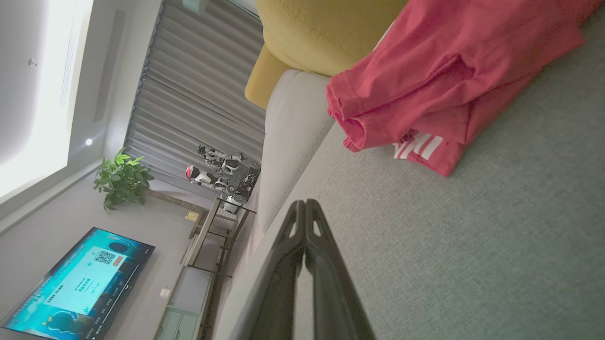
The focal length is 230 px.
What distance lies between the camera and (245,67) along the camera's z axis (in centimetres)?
346.1

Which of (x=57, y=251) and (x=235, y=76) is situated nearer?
(x=57, y=251)

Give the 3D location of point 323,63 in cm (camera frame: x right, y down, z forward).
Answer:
(5.9, -35.9, 66.3)

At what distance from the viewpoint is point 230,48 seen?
3.332 meters

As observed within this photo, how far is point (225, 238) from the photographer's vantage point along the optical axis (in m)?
3.250

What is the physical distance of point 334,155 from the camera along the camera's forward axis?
360 mm

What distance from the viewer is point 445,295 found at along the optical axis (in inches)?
5.83

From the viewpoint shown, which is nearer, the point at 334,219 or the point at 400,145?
the point at 400,145

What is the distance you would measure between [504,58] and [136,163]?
13.390 ft

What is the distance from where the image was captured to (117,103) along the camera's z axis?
3413 mm

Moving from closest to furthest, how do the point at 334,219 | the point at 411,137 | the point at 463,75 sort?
1. the point at 463,75
2. the point at 411,137
3. the point at 334,219

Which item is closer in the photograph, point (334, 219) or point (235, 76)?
point (334, 219)

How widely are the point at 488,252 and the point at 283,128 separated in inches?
36.70

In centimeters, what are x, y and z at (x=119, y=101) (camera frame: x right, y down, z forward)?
(-274.4, -131.2, 340.5)

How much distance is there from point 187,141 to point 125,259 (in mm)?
2055

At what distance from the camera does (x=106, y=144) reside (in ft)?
12.011

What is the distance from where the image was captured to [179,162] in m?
3.976

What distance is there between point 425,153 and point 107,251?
10.867ft

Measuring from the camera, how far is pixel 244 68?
136.43 inches

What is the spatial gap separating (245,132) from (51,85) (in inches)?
90.75

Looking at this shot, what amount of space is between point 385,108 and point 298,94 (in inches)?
37.11

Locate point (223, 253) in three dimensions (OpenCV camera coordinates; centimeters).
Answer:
(-109.5, 89.4, 319.7)

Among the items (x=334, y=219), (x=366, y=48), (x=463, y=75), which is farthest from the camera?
(x=366, y=48)
